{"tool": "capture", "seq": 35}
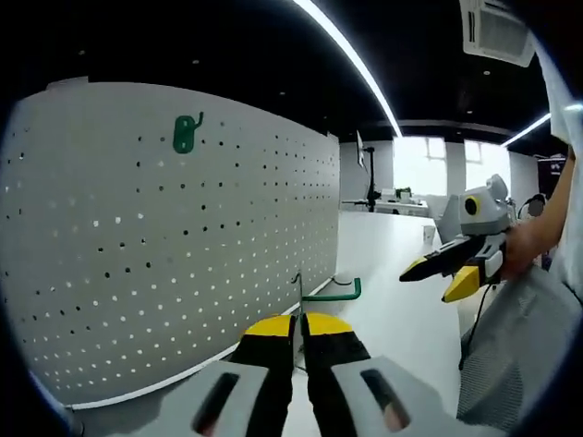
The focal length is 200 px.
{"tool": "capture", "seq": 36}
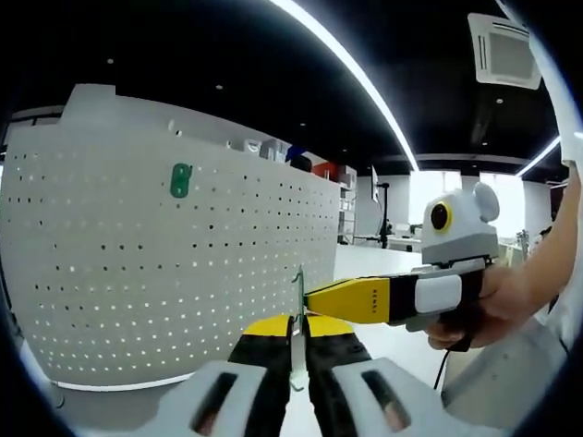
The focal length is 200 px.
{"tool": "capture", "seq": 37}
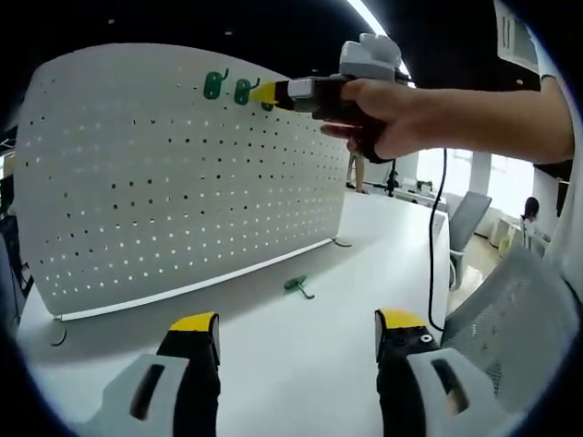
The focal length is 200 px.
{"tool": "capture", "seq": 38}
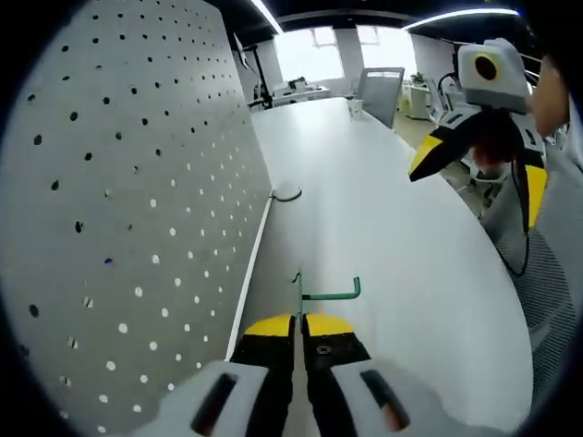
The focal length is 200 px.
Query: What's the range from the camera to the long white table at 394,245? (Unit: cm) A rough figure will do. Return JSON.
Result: {"result_cm": 22}
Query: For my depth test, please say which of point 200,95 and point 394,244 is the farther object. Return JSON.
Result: {"result": "point 394,244"}
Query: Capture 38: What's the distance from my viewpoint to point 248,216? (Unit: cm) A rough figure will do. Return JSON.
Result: {"result_cm": 26}
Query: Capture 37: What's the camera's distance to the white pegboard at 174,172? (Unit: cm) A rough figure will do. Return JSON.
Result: {"result_cm": 22}
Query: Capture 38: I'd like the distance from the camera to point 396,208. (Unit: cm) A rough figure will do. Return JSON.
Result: {"result_cm": 27}
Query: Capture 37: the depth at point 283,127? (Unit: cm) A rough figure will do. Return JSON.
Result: {"result_cm": 33}
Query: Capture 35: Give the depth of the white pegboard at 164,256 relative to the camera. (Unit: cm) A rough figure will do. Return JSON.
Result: {"result_cm": 18}
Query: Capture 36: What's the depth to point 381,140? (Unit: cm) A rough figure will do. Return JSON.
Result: {"result_cm": 373}
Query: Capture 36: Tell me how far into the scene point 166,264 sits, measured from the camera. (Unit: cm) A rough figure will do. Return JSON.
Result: {"result_cm": 21}
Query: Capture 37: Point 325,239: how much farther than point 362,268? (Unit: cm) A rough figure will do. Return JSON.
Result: {"result_cm": 12}
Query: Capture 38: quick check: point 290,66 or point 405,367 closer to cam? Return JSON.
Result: {"result": "point 405,367"}
